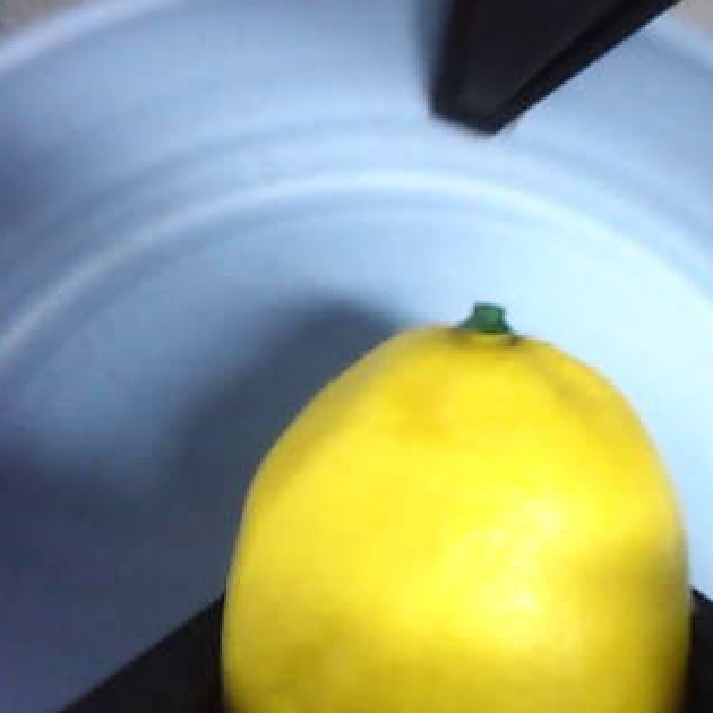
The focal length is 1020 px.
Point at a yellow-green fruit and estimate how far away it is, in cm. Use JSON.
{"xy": [453, 657], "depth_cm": 8.9}
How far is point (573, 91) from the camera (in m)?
0.185
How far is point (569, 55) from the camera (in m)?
0.125
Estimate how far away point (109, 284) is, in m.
0.185
